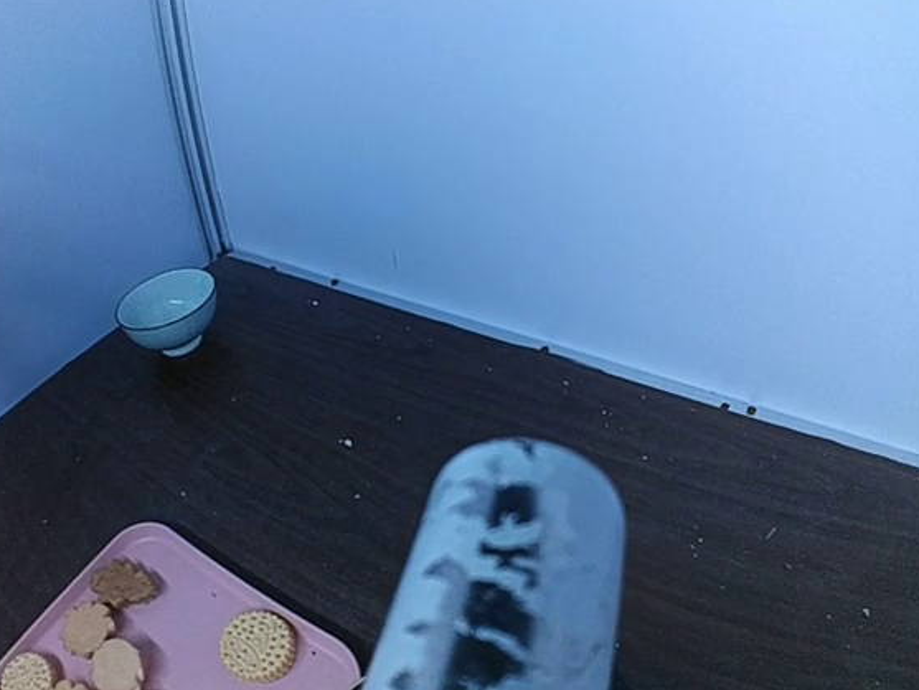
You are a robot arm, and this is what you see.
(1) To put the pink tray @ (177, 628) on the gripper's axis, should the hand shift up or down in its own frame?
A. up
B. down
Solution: B
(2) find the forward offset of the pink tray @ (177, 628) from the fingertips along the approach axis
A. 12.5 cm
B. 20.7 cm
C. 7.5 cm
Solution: A
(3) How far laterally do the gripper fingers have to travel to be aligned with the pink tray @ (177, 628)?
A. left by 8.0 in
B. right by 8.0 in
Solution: A
